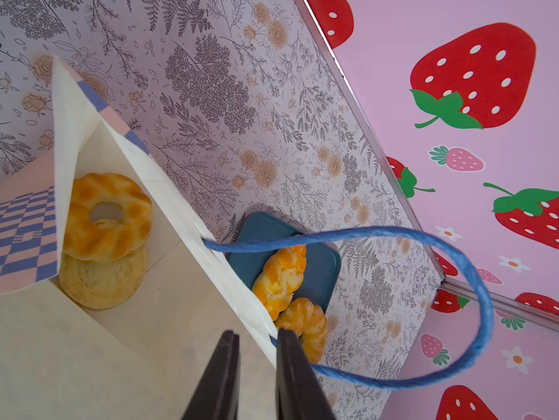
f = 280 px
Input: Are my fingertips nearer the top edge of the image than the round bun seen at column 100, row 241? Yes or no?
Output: no
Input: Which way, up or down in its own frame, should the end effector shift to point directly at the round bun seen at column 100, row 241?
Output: down
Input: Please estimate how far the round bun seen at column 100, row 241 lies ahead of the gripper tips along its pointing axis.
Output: 17.5cm
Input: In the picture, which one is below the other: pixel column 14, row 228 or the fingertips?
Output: the fingertips
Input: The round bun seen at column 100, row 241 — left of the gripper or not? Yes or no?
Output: yes
